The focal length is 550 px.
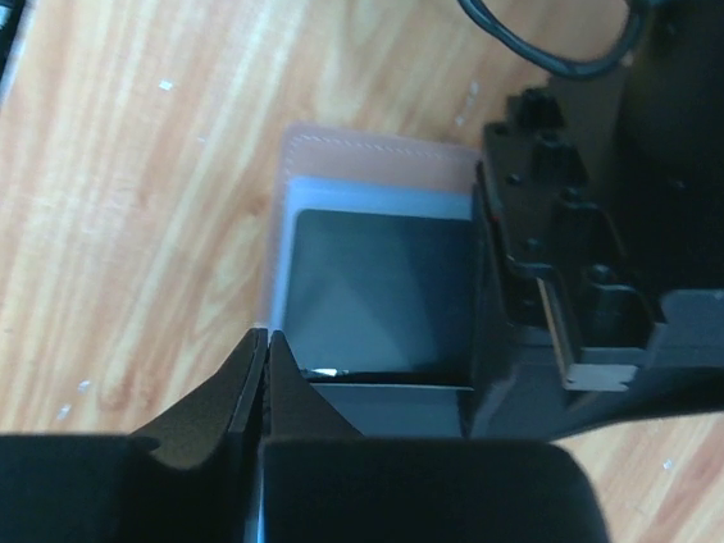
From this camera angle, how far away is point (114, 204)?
147 mm

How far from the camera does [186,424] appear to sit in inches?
3.17

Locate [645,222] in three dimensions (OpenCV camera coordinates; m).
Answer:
(0.045, -0.008, 0.095)

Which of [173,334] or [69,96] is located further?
[173,334]

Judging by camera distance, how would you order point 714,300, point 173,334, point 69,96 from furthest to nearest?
point 173,334, point 69,96, point 714,300

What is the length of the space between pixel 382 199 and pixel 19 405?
0.126 m

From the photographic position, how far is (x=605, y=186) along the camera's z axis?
0.102m

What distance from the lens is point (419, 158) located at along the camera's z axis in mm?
163

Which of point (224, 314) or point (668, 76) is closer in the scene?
point (668, 76)

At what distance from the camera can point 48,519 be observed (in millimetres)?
28

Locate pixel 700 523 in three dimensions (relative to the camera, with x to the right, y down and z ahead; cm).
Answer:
(12.9, 9.7, 23.0)

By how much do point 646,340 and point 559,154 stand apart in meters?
0.045

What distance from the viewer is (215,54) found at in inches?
5.65

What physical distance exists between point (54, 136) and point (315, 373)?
99mm

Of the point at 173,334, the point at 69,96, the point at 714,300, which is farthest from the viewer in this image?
the point at 173,334

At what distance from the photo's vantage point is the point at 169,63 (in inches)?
5.56

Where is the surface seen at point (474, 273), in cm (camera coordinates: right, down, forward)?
(3.1, 0.1, 16.0)

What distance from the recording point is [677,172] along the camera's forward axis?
0.320 ft

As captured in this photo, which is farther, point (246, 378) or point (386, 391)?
point (386, 391)

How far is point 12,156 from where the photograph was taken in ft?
0.449

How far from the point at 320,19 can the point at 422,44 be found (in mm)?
29

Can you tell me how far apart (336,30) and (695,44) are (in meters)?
0.089

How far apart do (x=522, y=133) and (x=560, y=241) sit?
3.8 cm
